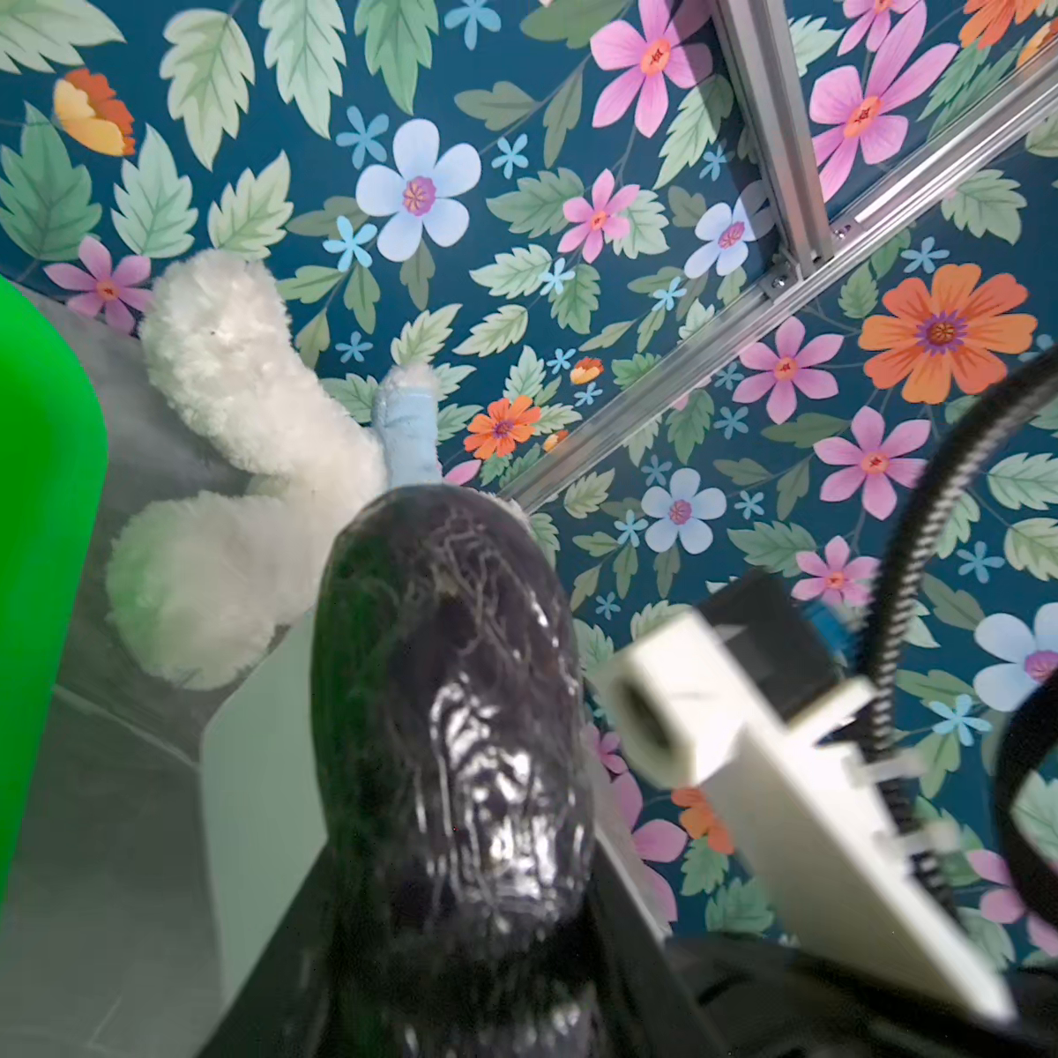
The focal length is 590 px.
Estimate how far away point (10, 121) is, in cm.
29.7
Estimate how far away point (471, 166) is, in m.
0.40
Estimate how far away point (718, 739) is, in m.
0.12
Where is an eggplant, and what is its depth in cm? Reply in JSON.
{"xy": [451, 733], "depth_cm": 6.9}
